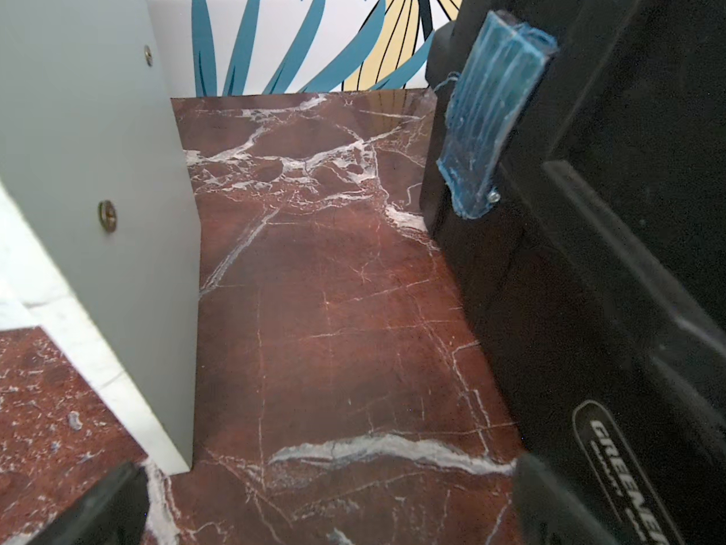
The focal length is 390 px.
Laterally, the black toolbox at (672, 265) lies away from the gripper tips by 9 centimetres right.
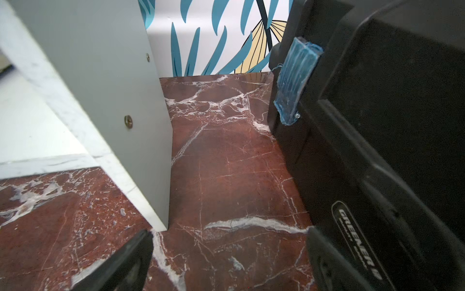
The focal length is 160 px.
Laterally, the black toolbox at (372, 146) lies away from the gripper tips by 9 centimetres right.
